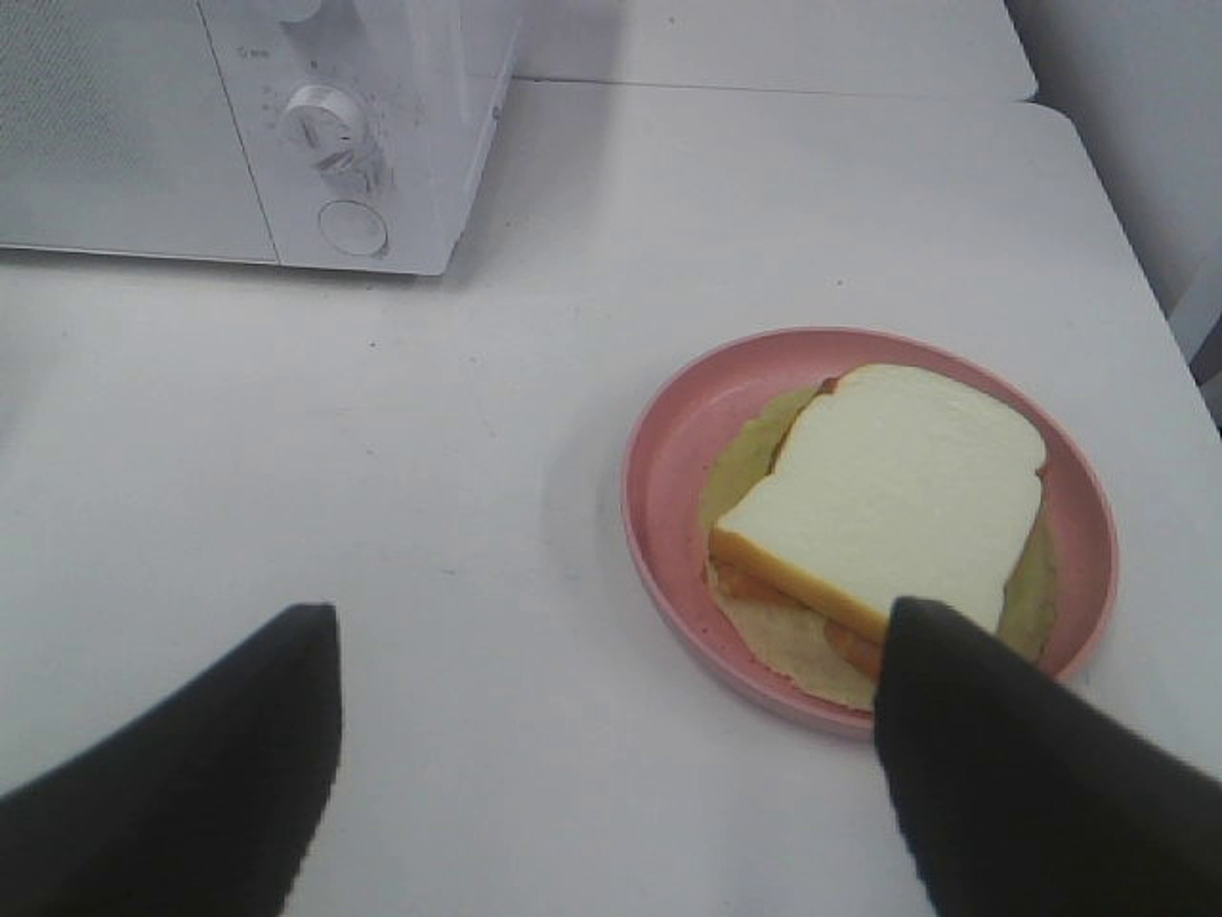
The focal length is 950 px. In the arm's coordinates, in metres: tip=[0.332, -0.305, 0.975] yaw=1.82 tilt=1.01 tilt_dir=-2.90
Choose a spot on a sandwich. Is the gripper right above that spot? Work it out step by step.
Sandwich: at (888, 497)
Where the gripper would land: below the image
Error right in the image ≈ 0.121 m
Error up in the image ≈ 0.159 m
Image right, in the arm's axes = (cos(yaw), sin(yaw)) = (cos(1.82), sin(1.82)) = (-0.247, 0.969)
Image up, in the arm's axes = (-sin(yaw), cos(yaw)) = (-0.969, -0.247)
Move = error right × image right + error up × image up = 0.121 × (-0.247, 0.969) + 0.159 × (-0.969, -0.247) = (-0.184, 0.078) m
Target = tip + move = (0.332, -0.305) + (-0.184, 0.078) = (0.148, -0.227) m
Length of the move = √((-0.184)² + 0.078²) = 0.200 m
Lined up (within 0.02 m)? 0.200 ≥ 0.02, so no
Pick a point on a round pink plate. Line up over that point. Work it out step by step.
Round pink plate: at (669, 430)
Where the gripper would land: below the image
Error right in the image ≈ 0.039 m
Error up in the image ≈ 0.220 m
Image right, in the arm's axes = (cos(yaw), sin(yaw)) = (cos(1.82), sin(1.82)) = (-0.247, 0.969)
Image up, in the arm's axes = (-sin(yaw), cos(yaw)) = (-0.969, -0.247)
Move = error right × image right + error up × image up = 0.039 × (-0.247, 0.969) + 0.220 × (-0.969, -0.247) = (-0.223, -0.017) m
Target = tip + move = (0.332, -0.305) + (-0.223, -0.017) = (0.109, -0.322) m
Length of the move = √((-0.223)² + (-0.017)²) = 0.224 m
Lined up to begin with (within 0.02 m)? 0.224 ≥ 0.02, so no
